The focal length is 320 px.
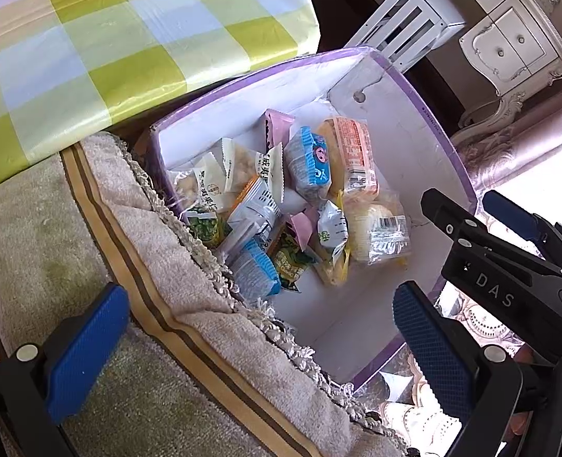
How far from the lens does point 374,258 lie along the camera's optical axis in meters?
0.342

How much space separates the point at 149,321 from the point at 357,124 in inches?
13.30

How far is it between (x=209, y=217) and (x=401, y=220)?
0.225 m

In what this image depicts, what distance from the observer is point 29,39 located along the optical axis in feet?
0.446

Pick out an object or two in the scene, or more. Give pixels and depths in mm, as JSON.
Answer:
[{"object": "striped towel", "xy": [166, 371], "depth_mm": 96}]

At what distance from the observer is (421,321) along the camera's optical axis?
0.290 ft

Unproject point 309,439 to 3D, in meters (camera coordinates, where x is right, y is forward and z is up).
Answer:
(0.011, 0.099, -0.078)

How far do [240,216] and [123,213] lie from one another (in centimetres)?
16.8

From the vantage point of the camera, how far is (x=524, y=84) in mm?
857

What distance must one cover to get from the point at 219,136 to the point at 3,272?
26.0 centimetres

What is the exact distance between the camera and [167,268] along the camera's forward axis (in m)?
0.125

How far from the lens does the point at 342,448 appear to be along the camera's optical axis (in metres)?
0.103

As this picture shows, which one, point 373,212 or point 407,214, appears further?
point 407,214

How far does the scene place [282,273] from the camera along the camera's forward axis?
309 millimetres

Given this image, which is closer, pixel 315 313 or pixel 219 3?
pixel 219 3

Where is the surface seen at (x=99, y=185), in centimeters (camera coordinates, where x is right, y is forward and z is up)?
(-9.1, 14.1, 2.0)

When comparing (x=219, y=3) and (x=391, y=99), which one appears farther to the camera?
(x=391, y=99)

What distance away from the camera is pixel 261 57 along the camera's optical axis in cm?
22.2
